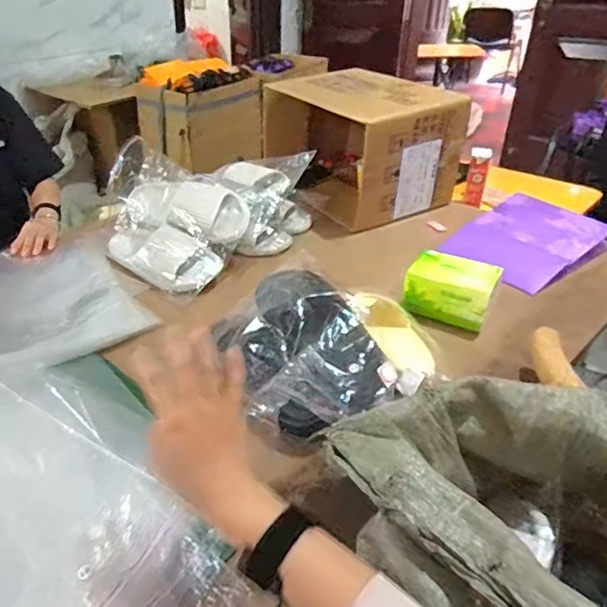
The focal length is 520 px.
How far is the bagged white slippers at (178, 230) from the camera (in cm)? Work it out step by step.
Endpoints: (217, 184), (155, 287)
Physical span ≈ 24.3 cm
Span in pixels = √((217 - 155)² + (287 - 184)²) = 120 px
Distance = focal length × physical span / span in pixels = 520 × 24.3 / 120 = 105.3 cm
